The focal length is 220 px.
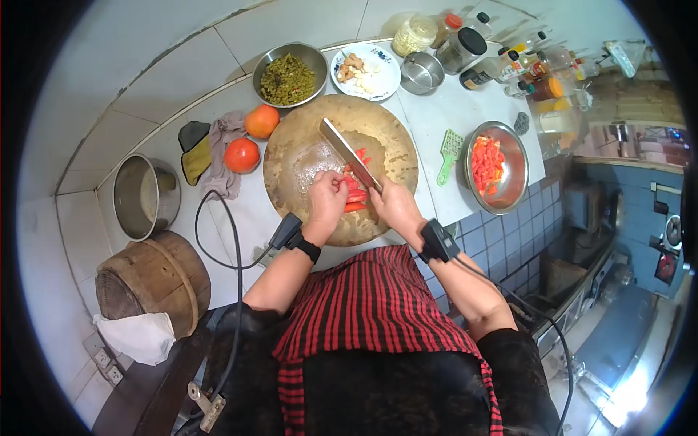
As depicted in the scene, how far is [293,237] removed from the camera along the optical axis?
0.380m

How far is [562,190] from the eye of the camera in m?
1.752

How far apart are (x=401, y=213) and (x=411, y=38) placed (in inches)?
18.49

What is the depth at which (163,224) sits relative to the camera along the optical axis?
1.443 feet

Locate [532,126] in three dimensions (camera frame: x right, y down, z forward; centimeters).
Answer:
(72.9, -38.2, 66.0)

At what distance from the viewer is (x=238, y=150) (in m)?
0.457

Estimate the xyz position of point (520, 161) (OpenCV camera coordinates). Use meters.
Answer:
(0.558, -0.192, 0.598)

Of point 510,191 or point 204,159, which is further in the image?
point 510,191

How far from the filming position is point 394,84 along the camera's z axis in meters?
0.526

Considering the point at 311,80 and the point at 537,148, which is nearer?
the point at 311,80

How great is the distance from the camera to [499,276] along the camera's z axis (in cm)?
165.7

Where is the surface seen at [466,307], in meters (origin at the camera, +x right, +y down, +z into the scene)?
(0.184, 0.153, 0.327)

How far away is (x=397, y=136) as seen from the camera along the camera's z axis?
517 millimetres

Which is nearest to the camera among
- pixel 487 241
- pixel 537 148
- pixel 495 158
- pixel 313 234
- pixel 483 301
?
pixel 483 301

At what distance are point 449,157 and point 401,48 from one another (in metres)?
0.355

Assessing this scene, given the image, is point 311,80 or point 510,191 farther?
point 510,191

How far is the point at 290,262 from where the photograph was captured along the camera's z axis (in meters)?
0.371

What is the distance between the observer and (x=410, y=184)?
539mm

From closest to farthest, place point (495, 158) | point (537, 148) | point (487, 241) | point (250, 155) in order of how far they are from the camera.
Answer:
point (250, 155), point (495, 158), point (537, 148), point (487, 241)

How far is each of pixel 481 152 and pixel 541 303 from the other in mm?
2239

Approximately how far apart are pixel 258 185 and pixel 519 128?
0.898m

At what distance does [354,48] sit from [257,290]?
2.085 feet

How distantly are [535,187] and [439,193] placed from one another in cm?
176.1
